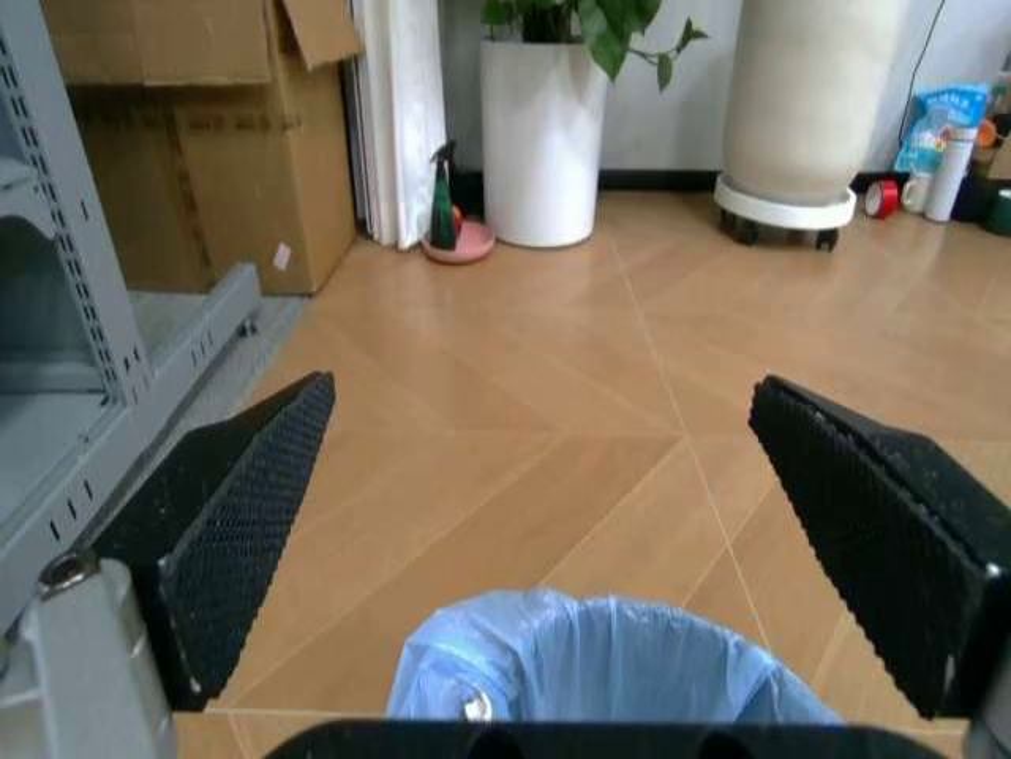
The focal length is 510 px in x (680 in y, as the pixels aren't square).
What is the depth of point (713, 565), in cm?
68.2
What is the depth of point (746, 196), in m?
1.484
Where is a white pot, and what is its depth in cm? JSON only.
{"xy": [542, 90], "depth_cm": 131.4}
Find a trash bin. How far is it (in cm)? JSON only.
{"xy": [539, 655], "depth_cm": 31.8}
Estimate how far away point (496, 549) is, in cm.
70.2
